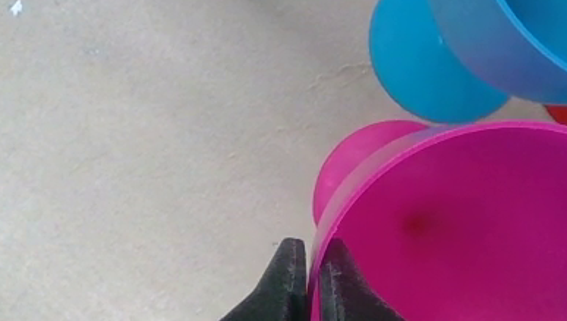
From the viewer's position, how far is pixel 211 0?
0.937 ft

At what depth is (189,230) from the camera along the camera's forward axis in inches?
11.28

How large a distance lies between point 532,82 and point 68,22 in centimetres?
21.0

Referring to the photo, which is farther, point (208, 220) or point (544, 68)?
point (208, 220)

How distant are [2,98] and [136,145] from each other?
0.061m

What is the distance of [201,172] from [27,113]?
0.079m

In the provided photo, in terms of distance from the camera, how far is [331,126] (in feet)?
0.943

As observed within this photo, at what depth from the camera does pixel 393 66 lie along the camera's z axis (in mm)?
286

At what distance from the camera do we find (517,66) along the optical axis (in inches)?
5.57

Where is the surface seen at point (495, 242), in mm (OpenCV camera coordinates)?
(55, 21, 160)

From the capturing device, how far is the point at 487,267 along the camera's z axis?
163 millimetres

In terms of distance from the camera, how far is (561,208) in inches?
5.59

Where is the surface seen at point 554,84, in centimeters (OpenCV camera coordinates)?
(5.8, -1.6, 13.4)

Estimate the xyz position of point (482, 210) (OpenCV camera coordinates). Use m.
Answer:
(0.050, 0.013, 0.158)

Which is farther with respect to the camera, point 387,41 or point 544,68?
point 387,41

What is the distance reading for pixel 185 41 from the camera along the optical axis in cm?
28.6

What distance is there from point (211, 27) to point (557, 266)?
188mm

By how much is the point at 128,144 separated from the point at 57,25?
0.195ft

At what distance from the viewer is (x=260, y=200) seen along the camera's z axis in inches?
11.31
